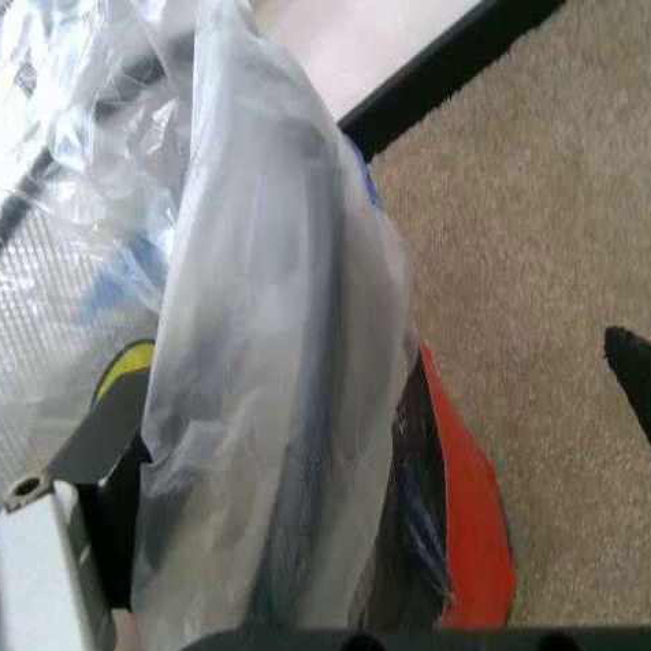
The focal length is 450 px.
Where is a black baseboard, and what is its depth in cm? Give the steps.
Pixel: (480, 37)
Edges: (435, 43), (465, 81)
Span in the image = sqrt((465 - 435)^2 + (81 - 43)^2) = 48 px
True span: about 4.5 cm
Distance from the camera = focal length * true span / span in the image = 450 * 4.5 / 48 = 42.2 cm
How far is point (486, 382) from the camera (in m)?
0.348
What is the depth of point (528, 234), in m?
0.369
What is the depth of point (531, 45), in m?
0.425
